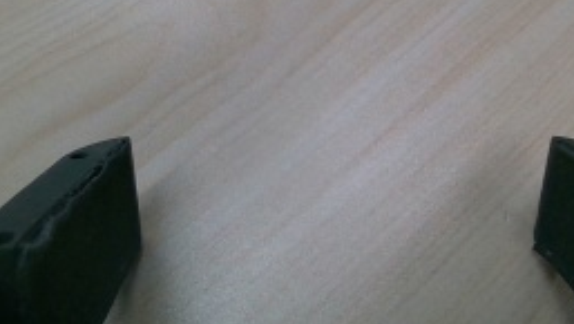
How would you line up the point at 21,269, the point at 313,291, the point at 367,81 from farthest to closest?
the point at 367,81, the point at 313,291, the point at 21,269

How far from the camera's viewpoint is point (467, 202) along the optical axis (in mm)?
109

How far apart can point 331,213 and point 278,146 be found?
0.067 ft

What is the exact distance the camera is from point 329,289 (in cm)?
10.2

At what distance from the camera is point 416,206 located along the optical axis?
109 mm

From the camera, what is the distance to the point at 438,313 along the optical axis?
0.100m

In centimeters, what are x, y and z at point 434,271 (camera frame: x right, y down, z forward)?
(3.1, 2.3, 10.3)

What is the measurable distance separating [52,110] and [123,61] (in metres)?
0.021

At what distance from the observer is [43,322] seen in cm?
6.4

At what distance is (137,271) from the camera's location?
0.103 meters

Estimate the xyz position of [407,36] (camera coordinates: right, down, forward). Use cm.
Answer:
(3.3, -3.4, 12.9)

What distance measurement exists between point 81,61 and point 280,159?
0.059 meters

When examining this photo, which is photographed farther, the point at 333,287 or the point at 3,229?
the point at 333,287

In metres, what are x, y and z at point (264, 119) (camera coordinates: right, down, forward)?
(-0.005, -0.010, 0.118)

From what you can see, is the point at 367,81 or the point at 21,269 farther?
the point at 367,81

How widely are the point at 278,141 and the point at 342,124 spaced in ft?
0.054

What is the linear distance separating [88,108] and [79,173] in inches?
1.88

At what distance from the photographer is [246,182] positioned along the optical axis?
111 millimetres

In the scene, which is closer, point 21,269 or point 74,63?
point 21,269

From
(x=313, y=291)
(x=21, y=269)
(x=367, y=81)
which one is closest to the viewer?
(x=21, y=269)

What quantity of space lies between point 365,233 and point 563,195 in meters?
0.040

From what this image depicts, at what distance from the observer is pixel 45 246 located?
0.064 m

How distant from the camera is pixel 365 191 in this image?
0.111 meters
